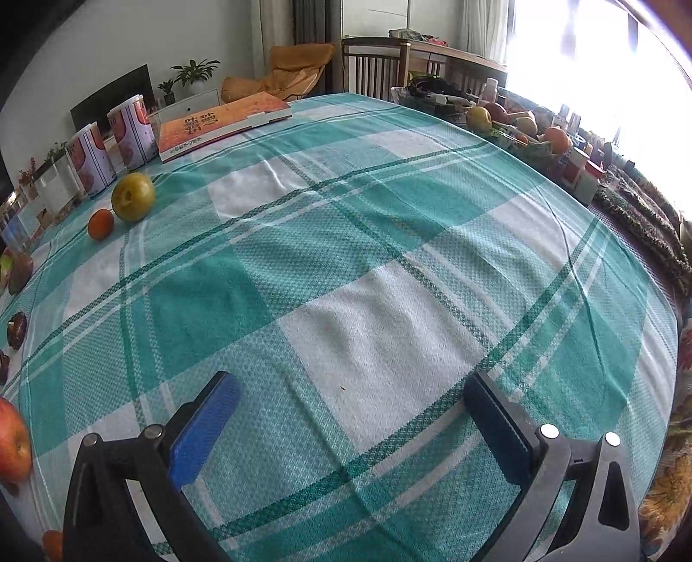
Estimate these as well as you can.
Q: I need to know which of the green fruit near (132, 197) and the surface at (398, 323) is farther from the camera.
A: The green fruit near (132, 197)
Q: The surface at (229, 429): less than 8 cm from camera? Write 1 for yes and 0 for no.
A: 0
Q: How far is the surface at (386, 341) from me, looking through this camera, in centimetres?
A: ~12.2 cm
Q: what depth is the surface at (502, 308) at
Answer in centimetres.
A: ~13.2 cm
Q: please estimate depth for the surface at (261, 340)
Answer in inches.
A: ~4.8 in
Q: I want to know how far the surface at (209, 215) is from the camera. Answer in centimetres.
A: ~18.3 cm
